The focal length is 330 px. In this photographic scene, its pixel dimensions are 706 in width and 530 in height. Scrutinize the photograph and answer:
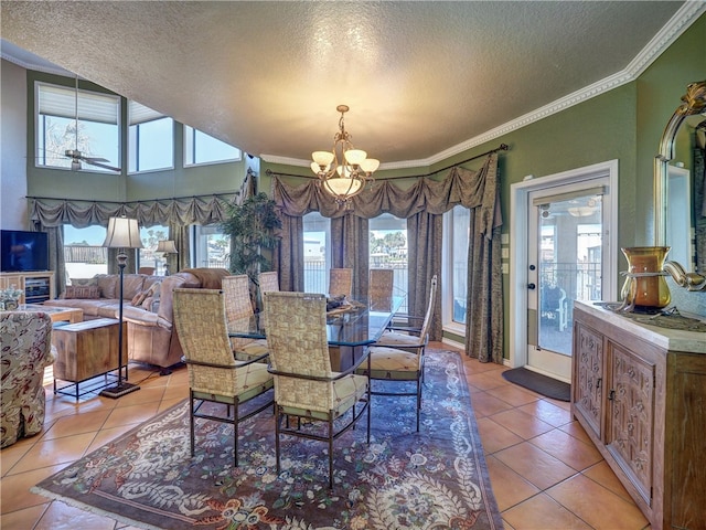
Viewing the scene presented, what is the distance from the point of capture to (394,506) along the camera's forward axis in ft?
5.32

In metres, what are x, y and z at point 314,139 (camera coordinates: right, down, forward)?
(-0.46, -1.53, 4.02)

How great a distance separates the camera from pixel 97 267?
7223 mm

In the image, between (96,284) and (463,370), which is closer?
(463,370)

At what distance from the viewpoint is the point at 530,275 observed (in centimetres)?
359

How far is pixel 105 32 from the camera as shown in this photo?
210 cm

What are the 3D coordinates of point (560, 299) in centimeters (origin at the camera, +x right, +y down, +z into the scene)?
(211, 35, 333)

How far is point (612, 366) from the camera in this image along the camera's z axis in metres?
1.87

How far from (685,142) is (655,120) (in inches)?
20.2

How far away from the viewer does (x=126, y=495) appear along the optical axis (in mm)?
1688

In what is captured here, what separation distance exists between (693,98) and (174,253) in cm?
733

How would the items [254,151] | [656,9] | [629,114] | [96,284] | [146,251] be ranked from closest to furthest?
[656,9]
[629,114]
[254,151]
[96,284]
[146,251]

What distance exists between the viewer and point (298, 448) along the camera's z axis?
6.97 feet

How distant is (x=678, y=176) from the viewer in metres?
1.97

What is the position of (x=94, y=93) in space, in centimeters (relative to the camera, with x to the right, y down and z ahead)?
(-560, -371, 711)

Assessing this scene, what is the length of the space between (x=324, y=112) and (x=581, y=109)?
7.66 feet

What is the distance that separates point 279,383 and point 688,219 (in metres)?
2.54

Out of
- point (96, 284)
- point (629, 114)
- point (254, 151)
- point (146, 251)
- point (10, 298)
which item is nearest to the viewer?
point (629, 114)

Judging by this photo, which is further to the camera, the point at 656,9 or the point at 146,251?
the point at 146,251

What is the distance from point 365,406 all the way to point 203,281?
2.69m

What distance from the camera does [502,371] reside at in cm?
353

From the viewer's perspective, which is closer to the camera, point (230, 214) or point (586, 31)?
point (586, 31)

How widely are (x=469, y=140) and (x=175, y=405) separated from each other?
4233 mm
